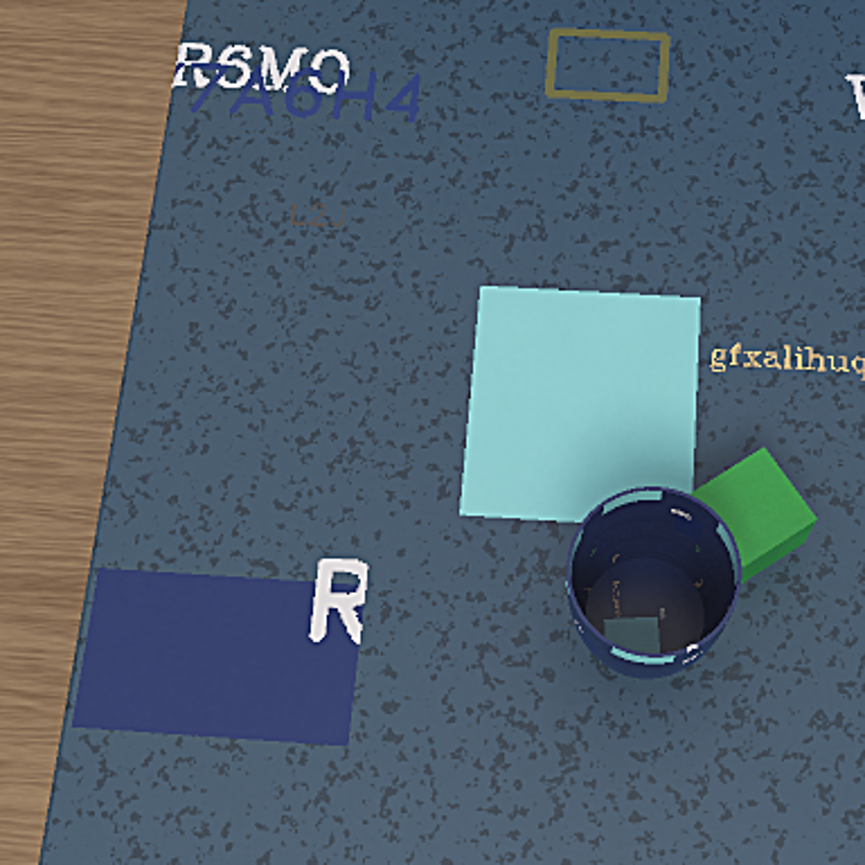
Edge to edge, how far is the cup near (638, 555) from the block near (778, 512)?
0.006 m.
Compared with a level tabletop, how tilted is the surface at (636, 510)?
89 degrees.
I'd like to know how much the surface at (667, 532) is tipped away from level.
85 degrees.
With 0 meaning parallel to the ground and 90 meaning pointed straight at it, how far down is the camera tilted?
70 degrees.
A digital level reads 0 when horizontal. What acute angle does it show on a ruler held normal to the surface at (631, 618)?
90 degrees.
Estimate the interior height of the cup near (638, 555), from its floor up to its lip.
0.062 m.
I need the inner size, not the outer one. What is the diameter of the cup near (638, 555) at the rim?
0.049 m.
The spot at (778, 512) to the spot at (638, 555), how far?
0.050 m.
